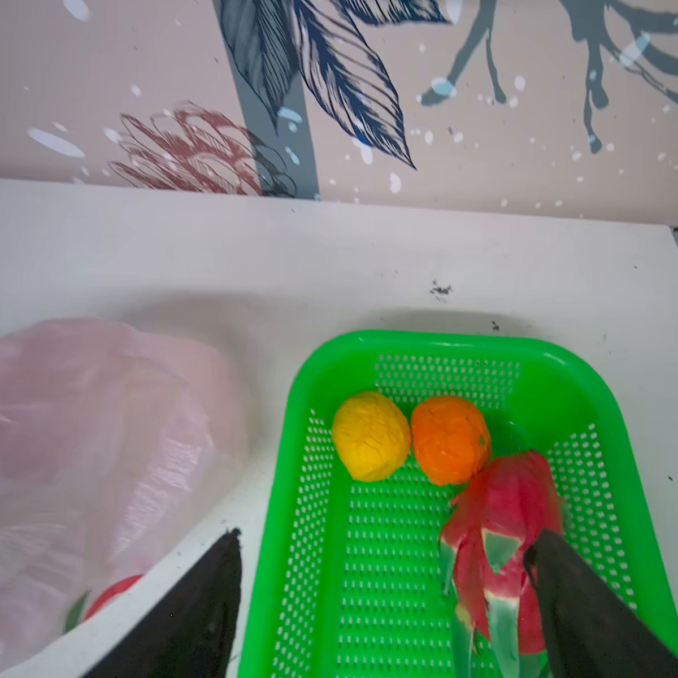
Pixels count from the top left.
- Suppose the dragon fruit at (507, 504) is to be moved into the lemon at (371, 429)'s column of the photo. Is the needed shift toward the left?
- Yes
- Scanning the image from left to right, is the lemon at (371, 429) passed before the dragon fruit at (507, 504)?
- Yes
